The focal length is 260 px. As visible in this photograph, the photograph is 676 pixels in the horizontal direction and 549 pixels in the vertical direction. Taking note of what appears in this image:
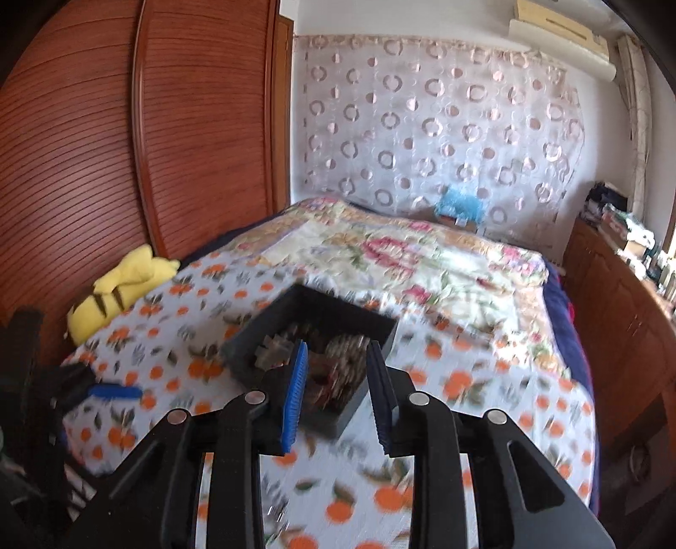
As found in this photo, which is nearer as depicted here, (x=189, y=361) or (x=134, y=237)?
(x=189, y=361)

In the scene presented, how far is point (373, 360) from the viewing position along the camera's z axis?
0.10 metres

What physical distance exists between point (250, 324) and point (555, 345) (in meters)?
0.93

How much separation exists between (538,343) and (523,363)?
5.42 inches

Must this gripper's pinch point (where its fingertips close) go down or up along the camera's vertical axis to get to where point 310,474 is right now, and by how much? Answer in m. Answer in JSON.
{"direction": "down", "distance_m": 0.126}

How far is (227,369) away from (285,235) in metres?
0.90

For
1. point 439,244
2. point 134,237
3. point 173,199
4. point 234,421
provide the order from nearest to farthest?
point 234,421, point 134,237, point 173,199, point 439,244

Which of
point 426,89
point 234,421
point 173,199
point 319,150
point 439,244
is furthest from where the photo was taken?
point 319,150

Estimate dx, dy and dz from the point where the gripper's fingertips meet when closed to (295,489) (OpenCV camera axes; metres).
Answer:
(-0.035, 0.135, 0.038)

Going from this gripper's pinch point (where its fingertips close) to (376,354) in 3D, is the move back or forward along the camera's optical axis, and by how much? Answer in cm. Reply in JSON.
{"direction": "back", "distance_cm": 2.1}

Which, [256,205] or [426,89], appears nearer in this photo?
[256,205]

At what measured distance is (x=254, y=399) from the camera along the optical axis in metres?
0.07

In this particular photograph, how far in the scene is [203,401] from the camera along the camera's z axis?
0.23 meters

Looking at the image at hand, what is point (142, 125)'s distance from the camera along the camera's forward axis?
0.56 meters

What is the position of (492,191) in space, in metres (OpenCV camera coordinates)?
(1.172, -0.704, 1.616)

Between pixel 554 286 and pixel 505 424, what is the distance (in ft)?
4.25

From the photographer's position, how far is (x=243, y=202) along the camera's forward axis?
1180mm

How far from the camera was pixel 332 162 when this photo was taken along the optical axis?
2055 mm

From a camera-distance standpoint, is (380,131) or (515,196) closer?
(515,196)

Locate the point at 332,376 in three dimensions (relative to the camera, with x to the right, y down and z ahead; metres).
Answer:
(-0.004, 0.088, 0.239)

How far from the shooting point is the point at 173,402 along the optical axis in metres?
0.22

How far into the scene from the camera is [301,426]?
8.55 inches

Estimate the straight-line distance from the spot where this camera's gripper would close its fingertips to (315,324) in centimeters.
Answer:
18.2

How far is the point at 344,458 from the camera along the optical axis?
192 mm

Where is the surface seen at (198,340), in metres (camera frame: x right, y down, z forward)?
(-0.178, 0.072, 0.297)

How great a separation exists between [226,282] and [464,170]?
1.90m

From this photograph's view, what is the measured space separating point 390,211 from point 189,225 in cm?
159.6
